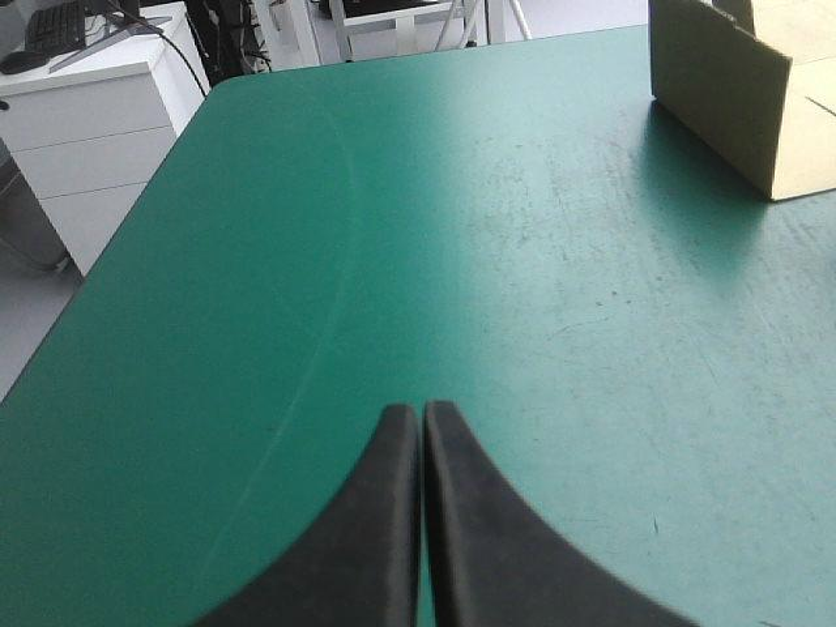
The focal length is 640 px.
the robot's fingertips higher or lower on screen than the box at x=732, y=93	lower
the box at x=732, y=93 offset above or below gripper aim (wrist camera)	up 3.4cm
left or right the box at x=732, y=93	right
